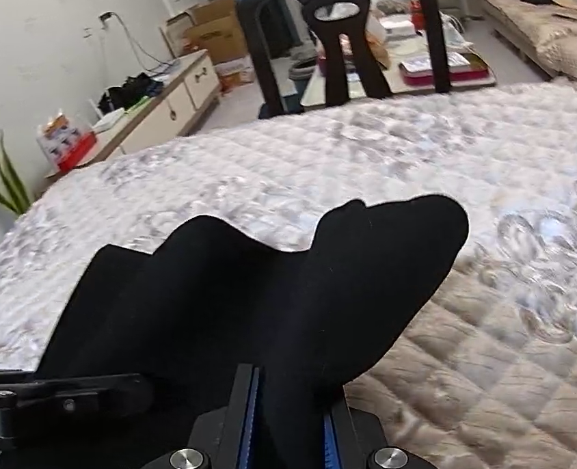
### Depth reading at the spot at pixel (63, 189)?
approximately 49.9 centimeters

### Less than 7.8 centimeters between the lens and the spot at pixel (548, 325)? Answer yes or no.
no

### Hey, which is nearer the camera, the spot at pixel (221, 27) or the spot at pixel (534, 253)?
the spot at pixel (534, 253)

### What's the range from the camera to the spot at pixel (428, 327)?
approximately 18.6 centimeters

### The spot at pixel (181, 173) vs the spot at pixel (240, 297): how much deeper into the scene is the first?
approximately 21.9 centimeters

